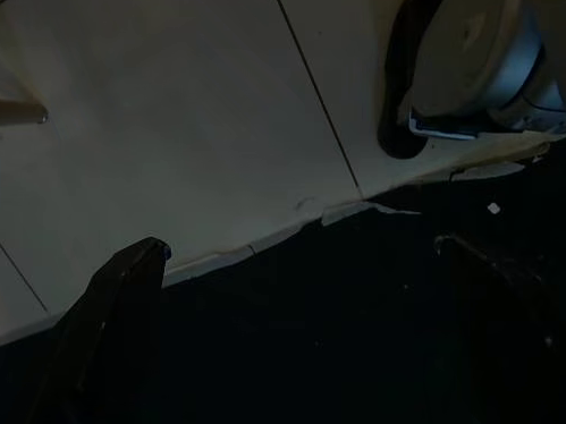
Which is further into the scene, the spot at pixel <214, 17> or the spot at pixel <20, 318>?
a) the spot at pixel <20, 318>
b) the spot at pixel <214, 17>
a)
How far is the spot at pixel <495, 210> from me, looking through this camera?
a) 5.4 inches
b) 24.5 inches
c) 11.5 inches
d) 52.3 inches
b)
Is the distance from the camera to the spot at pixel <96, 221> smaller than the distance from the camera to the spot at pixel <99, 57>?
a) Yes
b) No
b)
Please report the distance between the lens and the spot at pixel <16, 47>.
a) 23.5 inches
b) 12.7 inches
a)
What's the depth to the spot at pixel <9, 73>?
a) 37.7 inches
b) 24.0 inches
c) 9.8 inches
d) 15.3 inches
b)
